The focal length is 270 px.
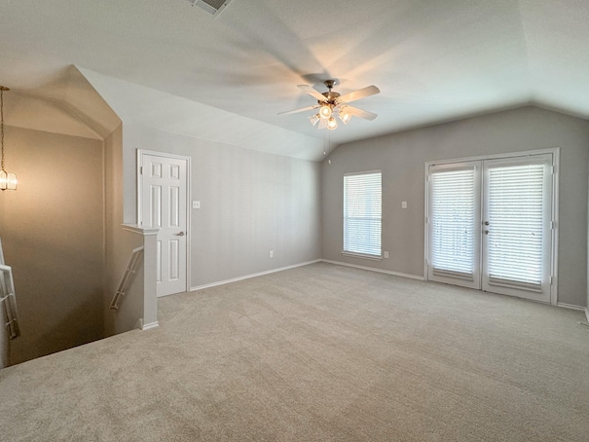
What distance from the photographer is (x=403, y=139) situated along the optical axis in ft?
17.7

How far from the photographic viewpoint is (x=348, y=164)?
6335 mm

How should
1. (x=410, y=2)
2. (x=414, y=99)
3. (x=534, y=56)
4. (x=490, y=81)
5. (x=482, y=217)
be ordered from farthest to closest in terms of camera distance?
1. (x=482, y=217)
2. (x=414, y=99)
3. (x=490, y=81)
4. (x=534, y=56)
5. (x=410, y=2)

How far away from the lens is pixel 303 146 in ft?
19.6

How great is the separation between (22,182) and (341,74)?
4.94 metres

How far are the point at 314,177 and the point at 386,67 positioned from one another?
13.0 feet

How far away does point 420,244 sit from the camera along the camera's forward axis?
521 centimetres

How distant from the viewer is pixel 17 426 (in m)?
1.65

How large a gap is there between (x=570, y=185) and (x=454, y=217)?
4.79 ft

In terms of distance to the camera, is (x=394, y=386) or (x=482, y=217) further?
(x=482, y=217)

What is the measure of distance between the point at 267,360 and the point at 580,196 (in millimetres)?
4527

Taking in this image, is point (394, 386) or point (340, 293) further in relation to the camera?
point (340, 293)

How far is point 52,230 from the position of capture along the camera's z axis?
4.38 m

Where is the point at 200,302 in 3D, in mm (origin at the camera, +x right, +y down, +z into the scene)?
(-1383, 1188, 3946)

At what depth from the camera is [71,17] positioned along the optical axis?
81.7 inches

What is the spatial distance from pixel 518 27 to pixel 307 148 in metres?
4.21

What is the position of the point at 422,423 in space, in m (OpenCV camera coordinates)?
(0.82, 1.29, 1.75)

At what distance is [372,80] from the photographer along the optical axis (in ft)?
10.4

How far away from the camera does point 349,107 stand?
3.16m

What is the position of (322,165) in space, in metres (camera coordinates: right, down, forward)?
(0.71, -1.39, 6.91)

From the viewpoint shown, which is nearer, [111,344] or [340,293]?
[111,344]

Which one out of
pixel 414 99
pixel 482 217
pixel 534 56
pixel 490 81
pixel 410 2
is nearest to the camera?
pixel 410 2

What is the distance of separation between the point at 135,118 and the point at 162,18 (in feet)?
6.92
